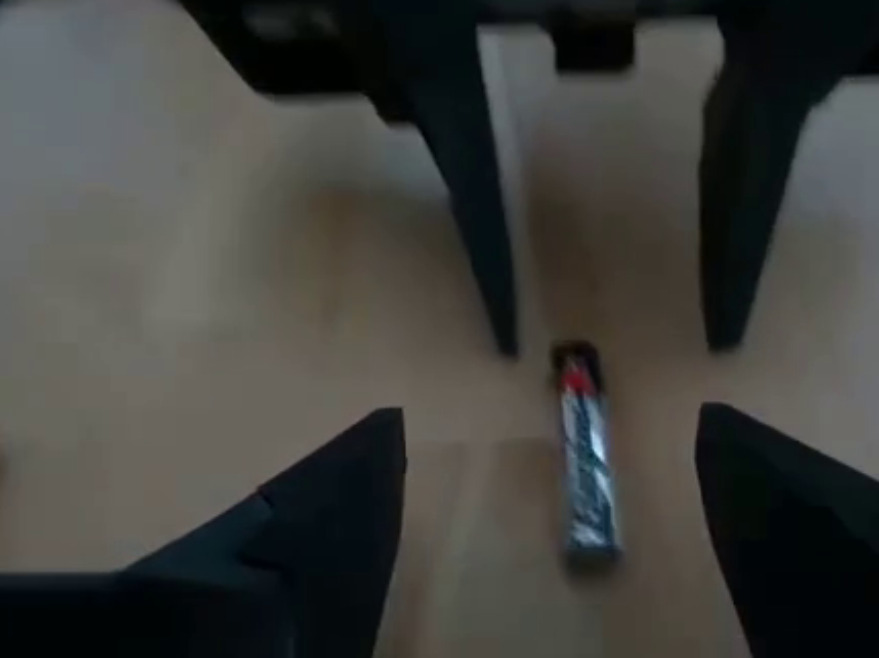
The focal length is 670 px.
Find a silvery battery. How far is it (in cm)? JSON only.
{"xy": [591, 546], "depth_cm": 11.0}
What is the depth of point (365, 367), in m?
0.141
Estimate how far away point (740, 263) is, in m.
0.134
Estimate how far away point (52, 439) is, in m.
0.129
